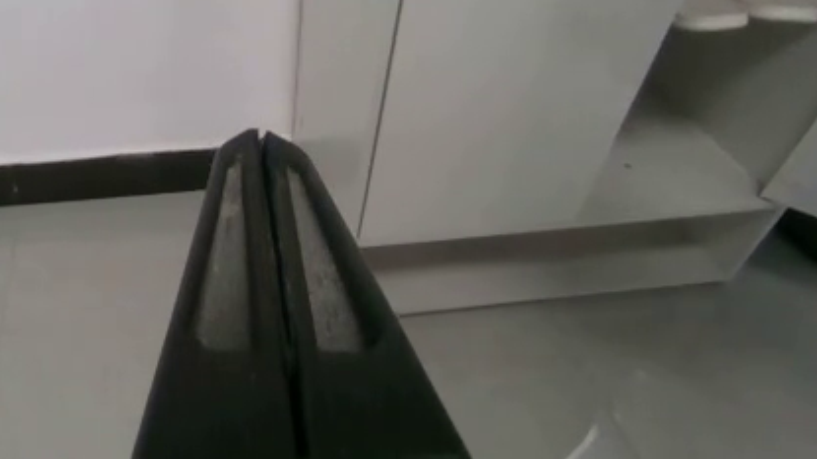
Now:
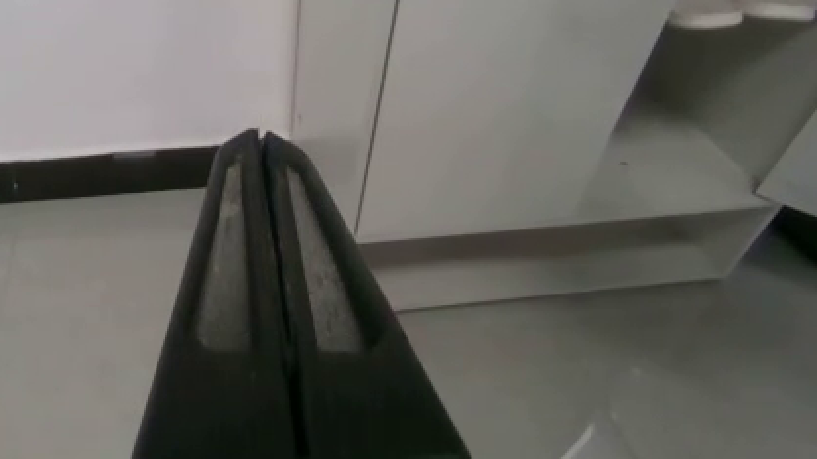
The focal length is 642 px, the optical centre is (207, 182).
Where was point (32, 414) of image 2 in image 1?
[33, 419]
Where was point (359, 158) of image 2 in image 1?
[362, 162]
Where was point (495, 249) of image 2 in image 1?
[498, 251]
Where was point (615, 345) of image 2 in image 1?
[619, 349]
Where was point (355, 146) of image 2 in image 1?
[358, 150]
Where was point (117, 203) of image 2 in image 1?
[118, 206]
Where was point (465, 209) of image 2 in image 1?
[468, 212]
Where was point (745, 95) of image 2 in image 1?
[749, 97]
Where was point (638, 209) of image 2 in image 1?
[642, 212]
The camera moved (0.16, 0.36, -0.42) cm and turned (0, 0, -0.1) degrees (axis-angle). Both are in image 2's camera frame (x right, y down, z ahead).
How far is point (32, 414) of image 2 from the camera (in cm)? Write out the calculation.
Same point in image 1: (33, 419)
Lens distortion: small
Corrected for the turn = (33, 419) rotated by (0, 0, 0.1) degrees = (33, 419)
Shift in y = 419 - 414 = 5 px, too small to triangulate
Estimated depth ≈ 74.1 cm
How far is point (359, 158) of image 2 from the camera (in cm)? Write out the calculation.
Same point in image 1: (362, 162)
Lens distortion: small
Corrected for the turn = (362, 162) rotated by (0, 0, 0.1) degrees = (362, 162)
Shift in y = 162 - 158 = 4 px, too small to triangulate
Estimated depth ≈ 64.8 cm
